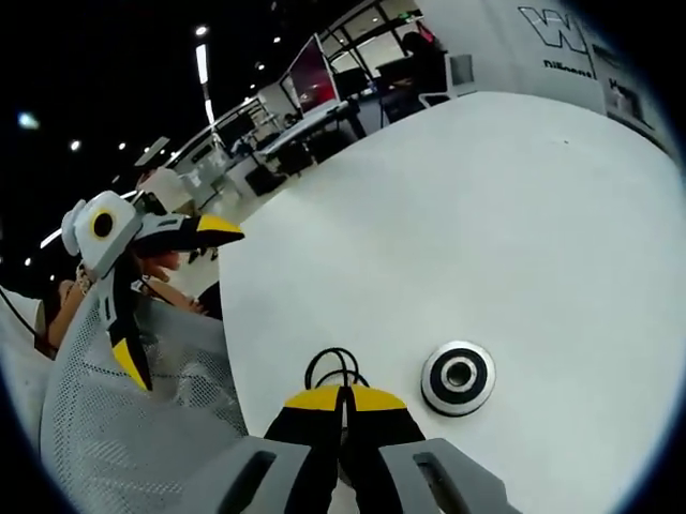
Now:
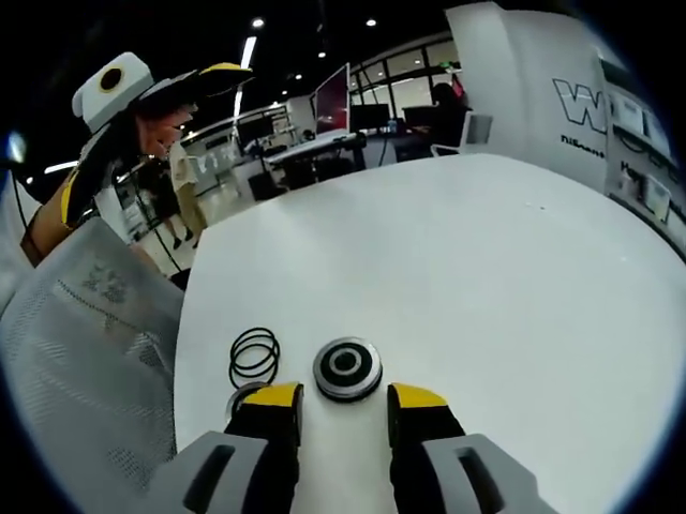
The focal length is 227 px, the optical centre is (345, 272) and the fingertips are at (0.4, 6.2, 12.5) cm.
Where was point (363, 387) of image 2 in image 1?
[483, 398]
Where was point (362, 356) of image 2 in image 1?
[476, 363]
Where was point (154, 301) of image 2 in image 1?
[191, 341]
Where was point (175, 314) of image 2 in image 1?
[220, 350]
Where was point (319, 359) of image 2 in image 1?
[427, 373]
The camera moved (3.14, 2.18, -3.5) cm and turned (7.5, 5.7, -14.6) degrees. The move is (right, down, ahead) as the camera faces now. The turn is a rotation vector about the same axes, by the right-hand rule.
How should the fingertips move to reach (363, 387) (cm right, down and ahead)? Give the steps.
Same point in image 1: (483, 398)
Lens distortion: too large to triangulate
Estimated depth ~ 11.7 cm
Right of the camera ~ 1.0 cm
Down from the camera ~ 6.5 cm
From the fingertips = (right, down, depth) - fingertips = (1.0, 6.5, 11.7) - (0.4, 6.2, 12.5) = (0.6, 0.3, -0.8) cm
Is that point where the fingertips would close? yes
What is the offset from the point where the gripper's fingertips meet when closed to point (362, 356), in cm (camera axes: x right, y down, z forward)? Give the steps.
Same point in image 1: (476, 363)
Lens distortion: too large to triangulate
Estimated depth ~ 13.2 cm
Right of the camera ~ 1.1 cm
Down from the camera ~ 5.1 cm
From the fingertips = (right, down, depth) - fingertips = (1.1, 5.1, 13.2) - (0.4, 6.2, 12.5) = (0.7, -1.1, 0.7) cm
Is that point where the fingertips would close? maybe
